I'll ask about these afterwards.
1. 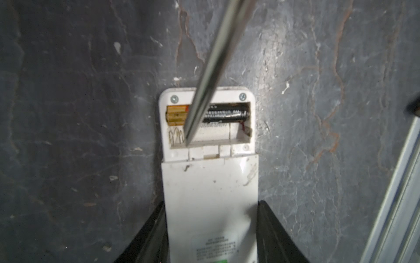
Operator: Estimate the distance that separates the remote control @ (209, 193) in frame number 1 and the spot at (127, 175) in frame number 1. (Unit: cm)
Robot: 5.2 cm.
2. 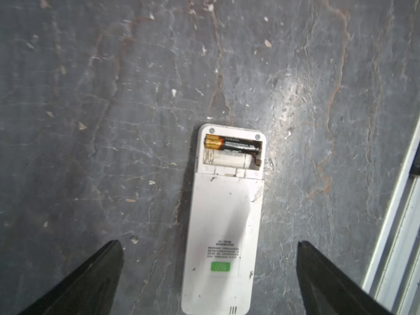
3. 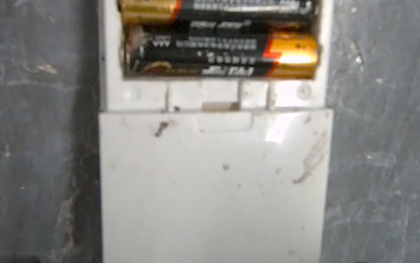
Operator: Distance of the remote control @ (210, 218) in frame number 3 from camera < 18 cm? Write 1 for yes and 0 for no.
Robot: 1
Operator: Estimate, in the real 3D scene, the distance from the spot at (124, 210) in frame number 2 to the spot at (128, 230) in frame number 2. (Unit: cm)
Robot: 1.7 cm.
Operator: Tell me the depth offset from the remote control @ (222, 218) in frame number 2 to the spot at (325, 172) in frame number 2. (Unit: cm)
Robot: 2.5 cm.
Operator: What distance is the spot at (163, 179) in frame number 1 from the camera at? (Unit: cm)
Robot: 7.7 cm.
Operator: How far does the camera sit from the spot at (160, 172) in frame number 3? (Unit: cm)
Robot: 8.0 cm.
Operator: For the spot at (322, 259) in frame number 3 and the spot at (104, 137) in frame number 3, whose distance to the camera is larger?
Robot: The spot at (322, 259) in frame number 3.
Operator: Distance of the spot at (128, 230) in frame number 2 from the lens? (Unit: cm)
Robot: 14.4 cm.
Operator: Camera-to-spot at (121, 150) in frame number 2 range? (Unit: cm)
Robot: 14.0 cm.
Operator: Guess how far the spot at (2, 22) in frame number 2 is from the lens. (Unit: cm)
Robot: 12.5 cm.
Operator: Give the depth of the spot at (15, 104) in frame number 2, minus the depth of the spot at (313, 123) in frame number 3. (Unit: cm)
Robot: 4.4 cm.
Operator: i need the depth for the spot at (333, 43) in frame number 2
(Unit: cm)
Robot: 15.5 cm.
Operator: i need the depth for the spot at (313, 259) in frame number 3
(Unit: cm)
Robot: 9.5 cm.
